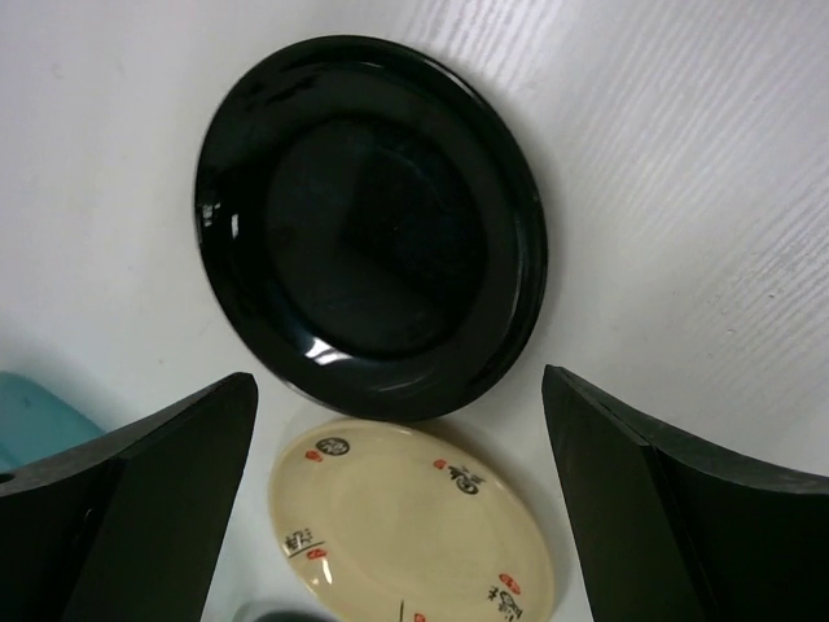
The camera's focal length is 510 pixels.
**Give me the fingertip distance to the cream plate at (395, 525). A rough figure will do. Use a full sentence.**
Measured from the fingertips, the cream plate is 15 centimetres away.

